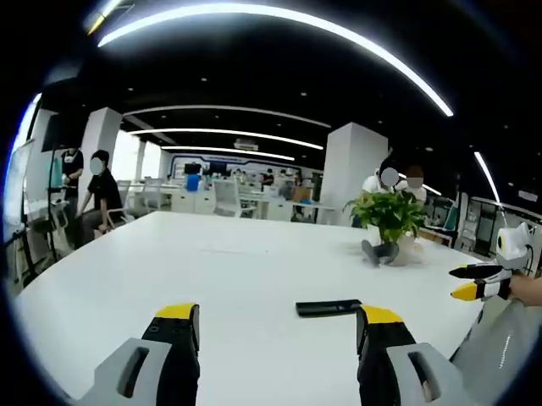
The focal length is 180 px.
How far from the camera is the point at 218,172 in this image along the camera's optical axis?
14.598ft

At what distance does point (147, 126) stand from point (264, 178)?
3.641 m

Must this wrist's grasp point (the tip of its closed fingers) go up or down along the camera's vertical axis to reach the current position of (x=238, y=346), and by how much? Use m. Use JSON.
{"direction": "down", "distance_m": 0.145}

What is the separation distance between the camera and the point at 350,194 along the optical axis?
300.2 cm

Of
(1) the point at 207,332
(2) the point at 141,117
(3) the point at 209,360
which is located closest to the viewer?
(3) the point at 209,360

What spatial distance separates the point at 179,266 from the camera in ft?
1.350

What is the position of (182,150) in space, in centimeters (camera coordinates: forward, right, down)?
(441.5, -284.8, -195.8)

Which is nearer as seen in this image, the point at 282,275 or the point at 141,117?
the point at 282,275

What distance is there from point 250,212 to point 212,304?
8.489ft

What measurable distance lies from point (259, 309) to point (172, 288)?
0.647 ft

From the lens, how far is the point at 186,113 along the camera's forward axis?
3.071 metres

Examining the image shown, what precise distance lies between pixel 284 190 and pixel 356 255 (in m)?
2.750

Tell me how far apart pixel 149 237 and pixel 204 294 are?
41.9cm

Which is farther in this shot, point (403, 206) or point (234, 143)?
point (234, 143)

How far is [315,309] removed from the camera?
1.028 feet

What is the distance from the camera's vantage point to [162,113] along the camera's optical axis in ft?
9.349

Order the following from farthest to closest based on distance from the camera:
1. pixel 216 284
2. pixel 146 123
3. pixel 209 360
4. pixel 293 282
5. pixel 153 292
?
pixel 146 123
pixel 293 282
pixel 216 284
pixel 153 292
pixel 209 360

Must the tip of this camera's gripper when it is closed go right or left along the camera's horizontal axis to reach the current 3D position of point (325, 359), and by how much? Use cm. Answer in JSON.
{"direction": "right", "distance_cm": 7.2}

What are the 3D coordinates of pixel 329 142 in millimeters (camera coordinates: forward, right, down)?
(3688, 1108, -1682)

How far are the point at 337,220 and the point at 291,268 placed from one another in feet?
8.823

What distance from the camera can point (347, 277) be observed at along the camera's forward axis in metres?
0.492

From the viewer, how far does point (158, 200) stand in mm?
2108

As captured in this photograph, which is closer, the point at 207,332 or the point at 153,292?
the point at 207,332

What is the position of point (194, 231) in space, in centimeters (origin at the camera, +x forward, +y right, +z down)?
(72.8, -37.9, 6.4)

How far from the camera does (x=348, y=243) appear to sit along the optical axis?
0.866 metres

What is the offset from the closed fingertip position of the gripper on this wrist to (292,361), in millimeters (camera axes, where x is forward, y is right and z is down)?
(72, 21, 159)

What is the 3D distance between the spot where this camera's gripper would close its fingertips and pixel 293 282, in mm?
338
